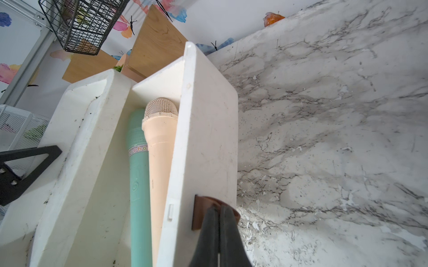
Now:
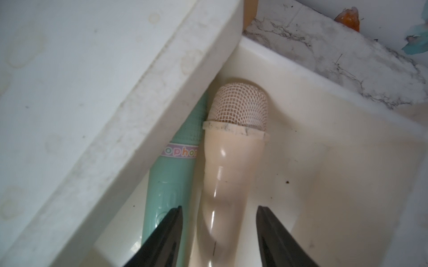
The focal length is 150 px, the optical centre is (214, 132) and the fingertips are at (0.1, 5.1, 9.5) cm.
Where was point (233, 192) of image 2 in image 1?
[154, 149]
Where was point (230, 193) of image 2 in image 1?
[153, 150]
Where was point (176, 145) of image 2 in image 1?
[134, 147]
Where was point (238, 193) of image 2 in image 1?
[156, 148]
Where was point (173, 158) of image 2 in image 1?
[134, 153]
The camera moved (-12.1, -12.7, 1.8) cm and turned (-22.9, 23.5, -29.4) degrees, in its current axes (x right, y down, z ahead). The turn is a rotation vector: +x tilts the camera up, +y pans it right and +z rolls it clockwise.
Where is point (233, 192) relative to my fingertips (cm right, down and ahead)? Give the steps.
Match in image 1: (154, 149)
Lens distortion: small
Corrected for the turn = (154, 149) rotated by (22.9, -23.5, 29.4) degrees = (71, 17)
Disparity in y = 17 − 192 = -175 px
Pixels from centre = 17 − 132 = -115 px
Depth = (focal length × move down − pixels from centre × move ahead) / disparity = (150 × (-12.7) − (-115) × 1.8) / (-175) = (-1905 − (-207)) / (-175) = -1698 / (-175) = 9.7 cm
Right of the camera ≈ 1.2 cm
Down from the camera ≈ 3.6 cm
From the fingertips = (right, down, depth) − fingertips = (1.2, 3.6, 9.7) − (0.1, 5.1, 9.5) = (1.1, -1.5, 0.2) cm
Between the fingers? maybe
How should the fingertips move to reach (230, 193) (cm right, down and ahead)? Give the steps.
Match in image 1: (153, 150)
Lens distortion: small
Corrected for the turn = (153, 150) rotated by (22.9, -23.5, 29.4) degrees = (69, 17)
Disparity in y = 17 − 193 = -176 px
Pixels from centre = 17 − 132 = -115 px
Depth = (focal length × move down − pixels from centre × move ahead) / disparity = (150 × (-12.7) − (-115) × 1.8) / (-176) = (-1905 − (-207)) / (-176) = -1698 / (-176) = 9.6 cm
Right of the camera ≈ 1.0 cm
Down from the camera ≈ 3.6 cm
From the fingertips = (right, down, depth) − fingertips = (1.0, 3.6, 9.6) − (0.1, 5.1, 9.5) = (0.9, -1.5, 0.1) cm
Between the fingers? maybe
